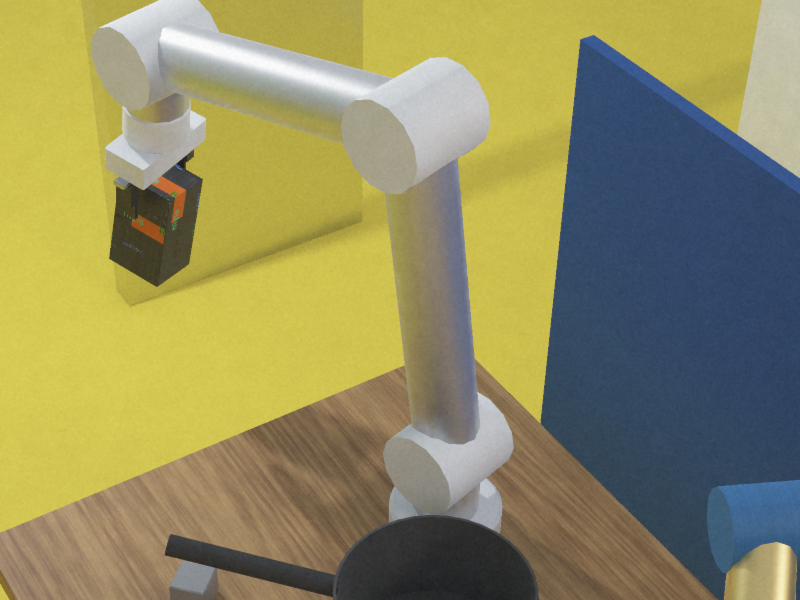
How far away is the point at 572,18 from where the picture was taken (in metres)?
4.313

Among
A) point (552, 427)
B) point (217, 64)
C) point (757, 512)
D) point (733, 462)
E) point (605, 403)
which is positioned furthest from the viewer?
point (552, 427)

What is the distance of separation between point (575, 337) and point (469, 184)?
1.678 m

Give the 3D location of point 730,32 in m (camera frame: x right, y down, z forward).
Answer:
(0.901, -0.729, 4.270)

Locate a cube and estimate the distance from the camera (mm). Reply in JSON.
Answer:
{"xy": [194, 582], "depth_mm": 1620}

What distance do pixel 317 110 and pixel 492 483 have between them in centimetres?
52.7

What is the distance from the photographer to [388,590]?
1.644 m

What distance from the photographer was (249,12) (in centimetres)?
306.5

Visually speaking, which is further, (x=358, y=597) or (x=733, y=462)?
(x=733, y=462)

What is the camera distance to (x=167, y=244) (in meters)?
1.842

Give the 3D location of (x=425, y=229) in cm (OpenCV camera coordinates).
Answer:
(2.4, -6.6, 147.6)

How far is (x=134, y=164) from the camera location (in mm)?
1729

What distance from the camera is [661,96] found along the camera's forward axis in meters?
1.719

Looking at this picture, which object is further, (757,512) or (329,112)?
(329,112)

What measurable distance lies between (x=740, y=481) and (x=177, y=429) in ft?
4.782

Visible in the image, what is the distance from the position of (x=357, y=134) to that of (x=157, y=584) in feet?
1.816

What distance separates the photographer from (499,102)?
397.1 cm

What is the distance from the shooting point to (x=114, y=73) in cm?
166.4
